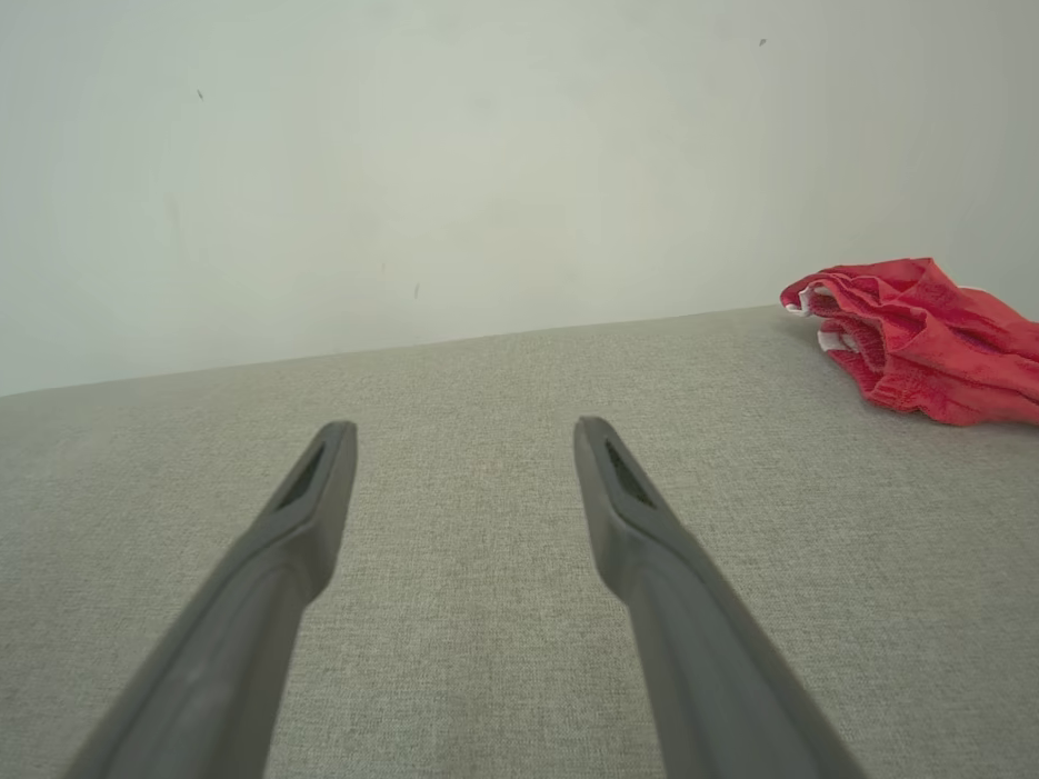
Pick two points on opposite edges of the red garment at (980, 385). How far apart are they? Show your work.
Actual size ≈ 6.4 cm
Edge pixels: (960, 425), (1017, 313)
Apparent size = sqrt((1017 - 960)^2 + (425 - 313)^2) = 126 px
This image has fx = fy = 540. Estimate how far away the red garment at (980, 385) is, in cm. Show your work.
Depth = focal length * actual size / apparent size = 540 * 6.4 / 126 = 27.4 cm
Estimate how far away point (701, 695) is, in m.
0.062
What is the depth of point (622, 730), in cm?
18.0
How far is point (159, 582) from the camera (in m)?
0.262
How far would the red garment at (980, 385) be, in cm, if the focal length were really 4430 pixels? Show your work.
Depth = focal length * actual size / apparent size = 4430 * 6.4 / 126 = 225.0 cm
